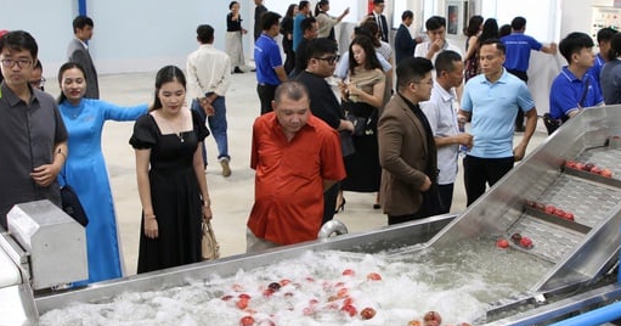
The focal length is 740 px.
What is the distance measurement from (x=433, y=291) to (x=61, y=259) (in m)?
1.46

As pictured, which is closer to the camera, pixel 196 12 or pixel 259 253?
pixel 259 253

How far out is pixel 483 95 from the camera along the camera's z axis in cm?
455

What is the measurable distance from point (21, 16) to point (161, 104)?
11.2m

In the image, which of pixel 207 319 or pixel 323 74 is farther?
pixel 323 74

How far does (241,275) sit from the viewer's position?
307cm

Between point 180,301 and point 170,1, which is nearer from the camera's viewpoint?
point 180,301

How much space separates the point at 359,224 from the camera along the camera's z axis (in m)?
5.80

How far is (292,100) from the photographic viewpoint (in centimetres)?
342

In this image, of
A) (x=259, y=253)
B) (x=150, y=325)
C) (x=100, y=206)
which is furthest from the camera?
(x=100, y=206)

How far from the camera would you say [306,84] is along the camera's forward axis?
4587mm

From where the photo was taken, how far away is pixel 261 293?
2.93 meters

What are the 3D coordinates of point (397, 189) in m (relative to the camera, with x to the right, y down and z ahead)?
(0.46, 0.14, 3.92)

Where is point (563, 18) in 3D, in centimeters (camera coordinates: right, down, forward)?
(308, -175, 895)

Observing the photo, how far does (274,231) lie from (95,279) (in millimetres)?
1105

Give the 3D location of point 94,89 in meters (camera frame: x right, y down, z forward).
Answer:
(-1.93, -0.66, 6.66)

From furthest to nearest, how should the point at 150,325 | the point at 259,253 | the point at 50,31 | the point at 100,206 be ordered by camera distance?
the point at 50,31 → the point at 100,206 → the point at 259,253 → the point at 150,325

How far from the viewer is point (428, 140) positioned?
389 cm

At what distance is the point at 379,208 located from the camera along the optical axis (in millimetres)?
6238

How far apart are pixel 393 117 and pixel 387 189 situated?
0.42 m

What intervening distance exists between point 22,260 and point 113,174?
16.2ft

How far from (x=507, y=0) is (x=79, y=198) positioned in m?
7.80

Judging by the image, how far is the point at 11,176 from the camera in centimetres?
343
